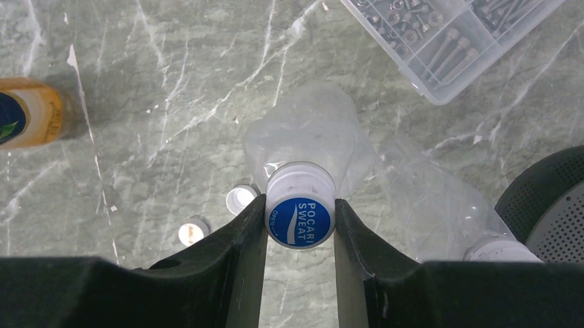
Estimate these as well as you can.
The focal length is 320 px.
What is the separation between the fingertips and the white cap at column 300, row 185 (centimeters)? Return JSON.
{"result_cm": 2.4}
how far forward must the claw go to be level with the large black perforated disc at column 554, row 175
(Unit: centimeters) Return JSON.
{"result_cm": 9.6}
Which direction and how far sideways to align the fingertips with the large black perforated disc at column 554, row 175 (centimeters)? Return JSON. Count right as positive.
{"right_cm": 22.1}
